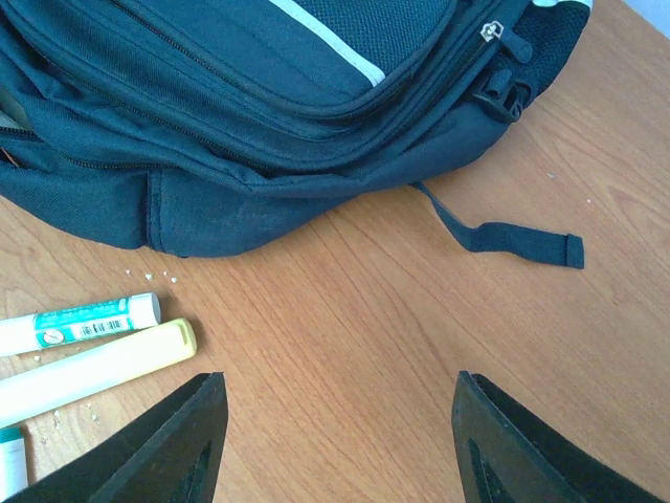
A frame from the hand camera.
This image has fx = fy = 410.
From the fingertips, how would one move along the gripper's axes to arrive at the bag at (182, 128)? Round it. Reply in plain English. Your fingertips get to the bag if you move the hand 8cm to the left, 4cm up and 14cm forward.
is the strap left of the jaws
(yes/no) No
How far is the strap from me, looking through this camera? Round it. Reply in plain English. The depth at the strap is 29cm.
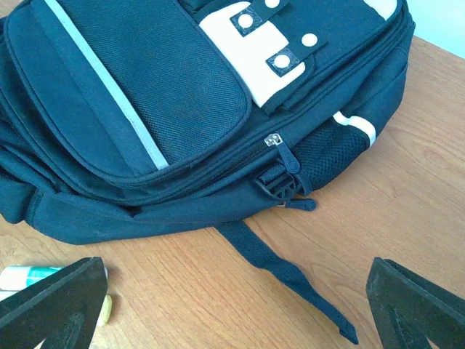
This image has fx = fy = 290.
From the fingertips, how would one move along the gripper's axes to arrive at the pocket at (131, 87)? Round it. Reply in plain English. Your fingertips get to the pocket at (131, 87) if you move the hand 9cm to the left, 3cm up and 19cm forward.
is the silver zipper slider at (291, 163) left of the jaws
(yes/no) No
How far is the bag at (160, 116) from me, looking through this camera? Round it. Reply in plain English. The depth at the bag is 24cm.
